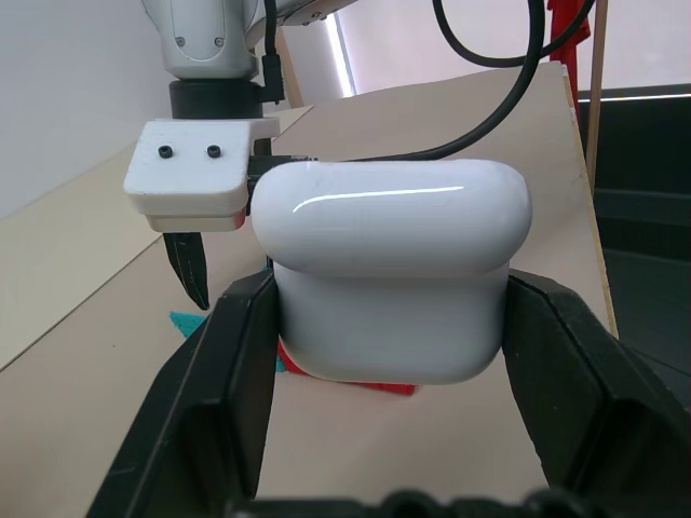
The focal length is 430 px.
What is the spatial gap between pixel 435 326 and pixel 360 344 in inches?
0.64

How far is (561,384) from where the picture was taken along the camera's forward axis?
6.7cm

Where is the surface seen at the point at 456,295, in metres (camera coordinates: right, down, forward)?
(0.022, 0.007, 0.085)

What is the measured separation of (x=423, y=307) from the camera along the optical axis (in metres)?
0.09

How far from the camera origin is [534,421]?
0.08 metres

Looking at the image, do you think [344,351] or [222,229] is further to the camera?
[222,229]

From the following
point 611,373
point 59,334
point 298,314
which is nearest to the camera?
point 611,373

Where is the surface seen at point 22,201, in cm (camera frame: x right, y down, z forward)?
(-52.8, -9.5, 67.2)

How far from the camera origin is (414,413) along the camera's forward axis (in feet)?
0.61

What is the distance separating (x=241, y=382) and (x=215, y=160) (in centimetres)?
12.6

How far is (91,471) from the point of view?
20.5 cm

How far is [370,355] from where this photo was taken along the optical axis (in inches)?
3.55

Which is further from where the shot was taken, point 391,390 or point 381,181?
point 391,390

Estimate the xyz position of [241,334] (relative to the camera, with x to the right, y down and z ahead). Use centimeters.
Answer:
(-1.8, 1.3, 7.1)

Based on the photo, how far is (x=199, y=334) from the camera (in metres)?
0.07

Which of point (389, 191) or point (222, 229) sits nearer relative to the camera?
point (389, 191)

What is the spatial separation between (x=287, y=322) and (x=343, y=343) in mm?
13

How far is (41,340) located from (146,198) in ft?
0.82

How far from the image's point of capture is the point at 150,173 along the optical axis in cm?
16.3

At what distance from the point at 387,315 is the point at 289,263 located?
2.4 cm

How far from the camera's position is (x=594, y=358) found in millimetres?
63

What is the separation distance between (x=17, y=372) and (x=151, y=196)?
0.24 meters

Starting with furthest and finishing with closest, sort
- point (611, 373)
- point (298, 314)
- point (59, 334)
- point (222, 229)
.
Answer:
point (59, 334)
point (222, 229)
point (298, 314)
point (611, 373)
